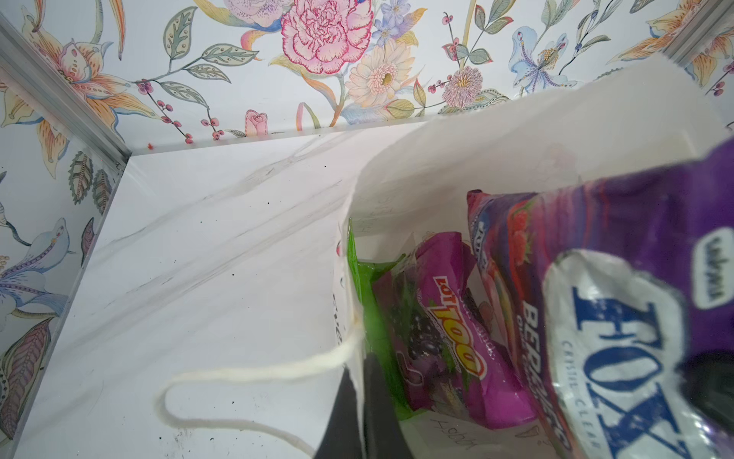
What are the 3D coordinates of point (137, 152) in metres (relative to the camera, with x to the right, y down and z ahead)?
(-0.463, -0.135, 0.527)

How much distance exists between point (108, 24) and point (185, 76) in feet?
0.334

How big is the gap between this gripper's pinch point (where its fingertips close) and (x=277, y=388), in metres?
0.274

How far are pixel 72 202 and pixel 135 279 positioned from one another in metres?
0.205

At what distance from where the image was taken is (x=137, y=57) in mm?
413

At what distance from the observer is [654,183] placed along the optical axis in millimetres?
70

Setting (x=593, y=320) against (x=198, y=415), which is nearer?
(x=593, y=320)

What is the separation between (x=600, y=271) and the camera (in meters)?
0.080

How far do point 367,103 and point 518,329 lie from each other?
0.527 metres

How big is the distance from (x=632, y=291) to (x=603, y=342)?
0.019m

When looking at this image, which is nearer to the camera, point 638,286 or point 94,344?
point 638,286

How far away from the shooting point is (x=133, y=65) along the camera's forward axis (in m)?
0.420

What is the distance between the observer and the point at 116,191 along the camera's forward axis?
1.499 feet

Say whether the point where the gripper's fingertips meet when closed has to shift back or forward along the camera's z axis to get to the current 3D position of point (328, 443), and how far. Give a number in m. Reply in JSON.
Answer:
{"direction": "back", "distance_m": 0.034}

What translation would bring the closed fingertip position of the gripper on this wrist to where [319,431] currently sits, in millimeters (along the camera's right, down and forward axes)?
(-49, 168, 195)

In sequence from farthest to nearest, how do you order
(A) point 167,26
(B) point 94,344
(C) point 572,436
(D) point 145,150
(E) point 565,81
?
1. (E) point 565,81
2. (D) point 145,150
3. (A) point 167,26
4. (B) point 94,344
5. (C) point 572,436

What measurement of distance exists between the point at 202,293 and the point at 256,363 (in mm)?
126

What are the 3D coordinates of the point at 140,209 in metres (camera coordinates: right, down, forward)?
(-0.380, -0.021, 0.437)

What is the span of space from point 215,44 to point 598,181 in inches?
21.02

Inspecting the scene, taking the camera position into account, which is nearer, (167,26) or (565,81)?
(167,26)

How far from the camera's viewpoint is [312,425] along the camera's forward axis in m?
0.291

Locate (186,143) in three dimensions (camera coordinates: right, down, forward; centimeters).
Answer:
(-37.3, -15.6, 54.2)

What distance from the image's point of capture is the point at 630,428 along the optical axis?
0.273ft

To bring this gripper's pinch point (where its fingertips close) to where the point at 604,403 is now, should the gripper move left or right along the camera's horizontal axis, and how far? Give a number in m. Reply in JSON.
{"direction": "right", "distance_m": 0.082}

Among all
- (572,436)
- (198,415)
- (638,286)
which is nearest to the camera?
(638,286)

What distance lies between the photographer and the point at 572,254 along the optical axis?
87 millimetres

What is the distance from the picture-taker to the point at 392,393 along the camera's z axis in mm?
223
